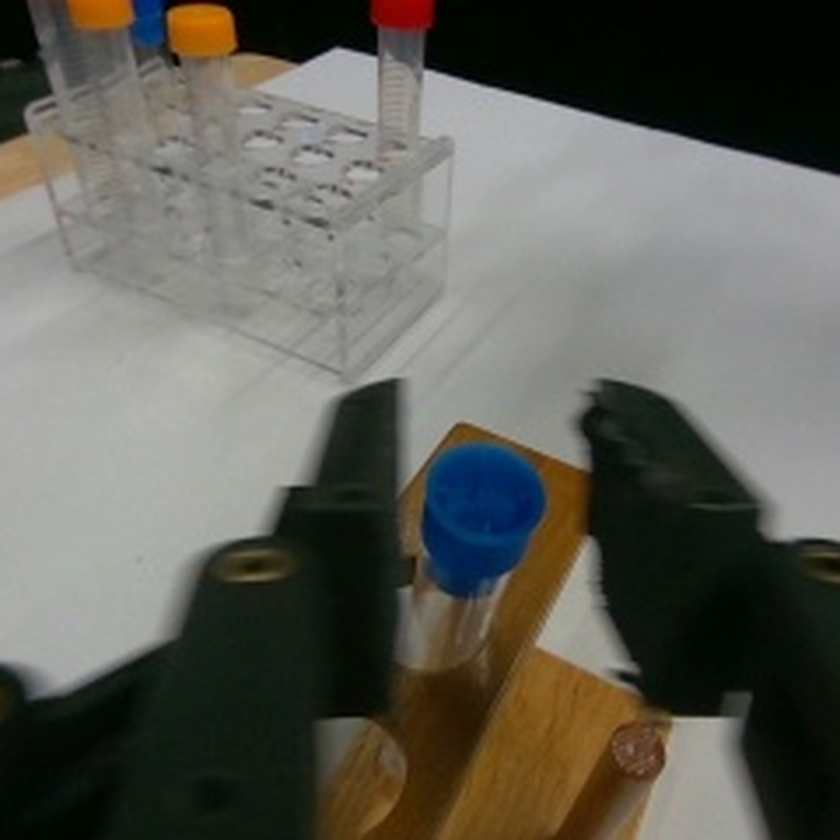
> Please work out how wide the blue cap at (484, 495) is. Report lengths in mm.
It measures about 12 mm.
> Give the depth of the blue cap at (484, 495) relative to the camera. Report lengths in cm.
Around 8.9 cm.
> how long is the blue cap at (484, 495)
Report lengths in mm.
Around 19 mm long.
